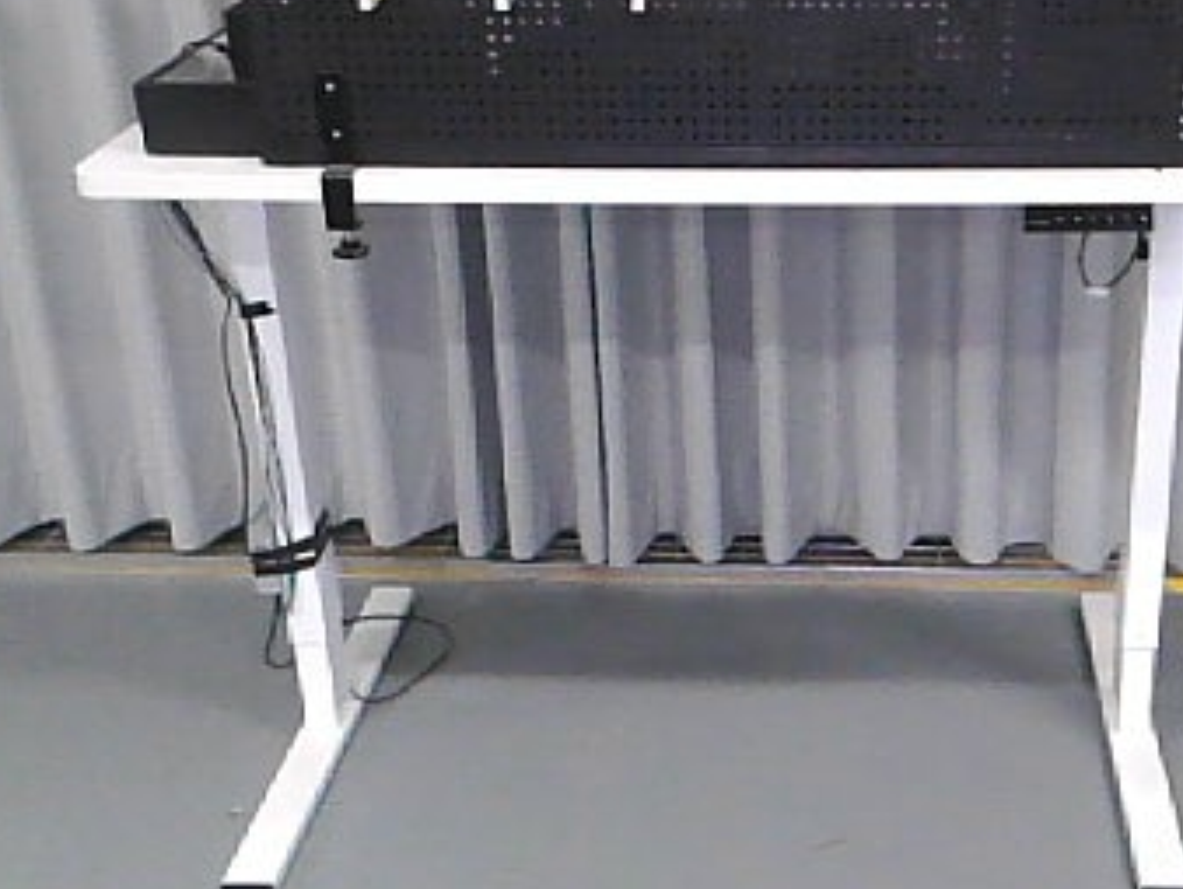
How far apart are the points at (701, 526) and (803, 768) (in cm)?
52.2
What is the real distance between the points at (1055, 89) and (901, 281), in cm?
88.2
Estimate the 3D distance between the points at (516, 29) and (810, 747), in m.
1.03
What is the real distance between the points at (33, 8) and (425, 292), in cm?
65.8
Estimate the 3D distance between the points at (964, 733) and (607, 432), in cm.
68.2
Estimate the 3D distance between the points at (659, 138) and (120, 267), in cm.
133.1
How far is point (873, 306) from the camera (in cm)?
248.2
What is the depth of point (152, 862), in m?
2.06
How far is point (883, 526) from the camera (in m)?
2.59
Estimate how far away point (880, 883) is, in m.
1.99
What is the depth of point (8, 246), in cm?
258.2
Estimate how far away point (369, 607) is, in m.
2.52
